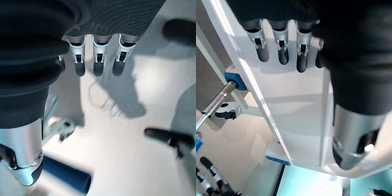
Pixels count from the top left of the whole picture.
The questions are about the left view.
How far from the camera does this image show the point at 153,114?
0.602m

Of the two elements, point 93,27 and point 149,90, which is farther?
point 149,90

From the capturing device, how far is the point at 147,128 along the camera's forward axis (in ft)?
2.067

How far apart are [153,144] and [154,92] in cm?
26.7

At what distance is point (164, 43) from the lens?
50.6 centimetres

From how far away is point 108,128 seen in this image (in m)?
0.699

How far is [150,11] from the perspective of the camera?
0.078 m

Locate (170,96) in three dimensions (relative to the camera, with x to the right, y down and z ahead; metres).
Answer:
(0.290, -0.006, 0.557)

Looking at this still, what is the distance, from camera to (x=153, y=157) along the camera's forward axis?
2.214ft

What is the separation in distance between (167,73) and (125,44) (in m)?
0.451

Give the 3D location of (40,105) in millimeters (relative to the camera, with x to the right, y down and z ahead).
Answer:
(-33, 4, 71)

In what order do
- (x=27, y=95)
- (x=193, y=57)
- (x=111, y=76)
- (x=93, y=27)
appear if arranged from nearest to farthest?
1. (x=27, y=95)
2. (x=93, y=27)
3. (x=193, y=57)
4. (x=111, y=76)

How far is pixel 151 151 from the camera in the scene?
667mm

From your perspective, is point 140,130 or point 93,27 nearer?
point 93,27

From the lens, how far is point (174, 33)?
1.601 ft

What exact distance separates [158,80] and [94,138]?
1.496ft

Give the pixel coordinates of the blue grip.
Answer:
(66, 175)

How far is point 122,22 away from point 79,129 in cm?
73.6
